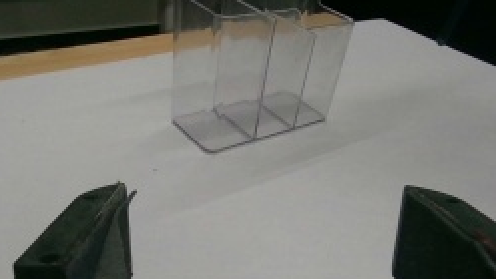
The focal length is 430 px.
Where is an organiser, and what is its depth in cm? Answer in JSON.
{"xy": [259, 38], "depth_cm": 28.3}
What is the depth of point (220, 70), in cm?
27.9
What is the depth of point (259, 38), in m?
0.283
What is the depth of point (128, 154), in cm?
31.4
